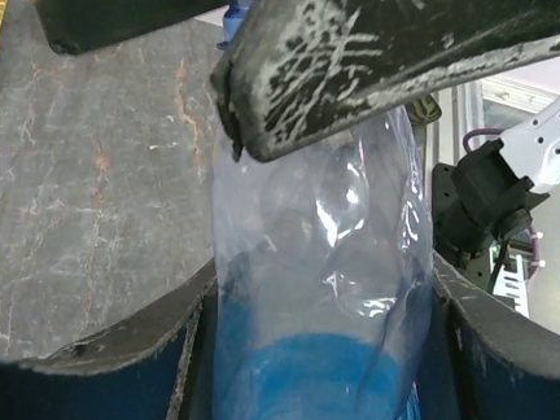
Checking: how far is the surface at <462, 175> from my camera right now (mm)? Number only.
491
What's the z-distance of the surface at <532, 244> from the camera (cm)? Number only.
59.6
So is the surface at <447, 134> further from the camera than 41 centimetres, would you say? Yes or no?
Yes
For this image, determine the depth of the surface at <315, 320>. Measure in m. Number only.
0.088
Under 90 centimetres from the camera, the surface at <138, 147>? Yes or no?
Yes
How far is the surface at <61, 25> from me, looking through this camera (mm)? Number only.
114
